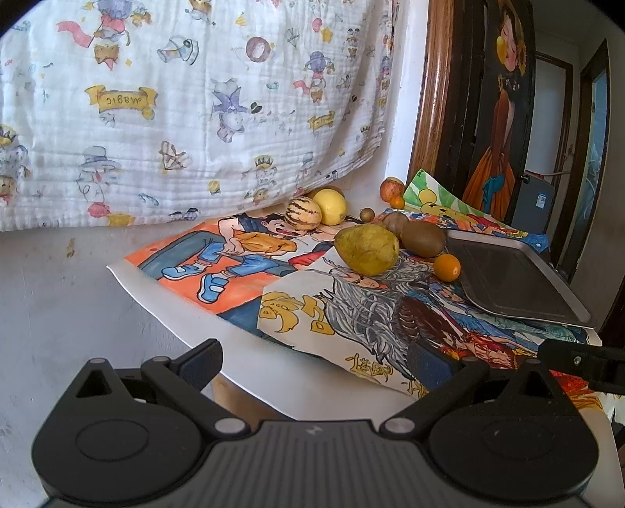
Input: right or left: to end up in the horizontal centre of the frame, which way does the tray near [506, 279] move?
Output: Left
Input: Someone wants to drag the tray near [506, 279] to the pear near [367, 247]. Do they drag it right or left in the picture?
Output: Left
Input: In this photo, with respect to the striped melon, does the tray near [506, 279] appear left or right?
Output: Right
Input: Does the pear measure over 4.3 centimetres across?
Output: Yes
Input: Considering the gripper fingers open to 4 centimetres, is the striped melon too wide to fit between them?
Output: Yes
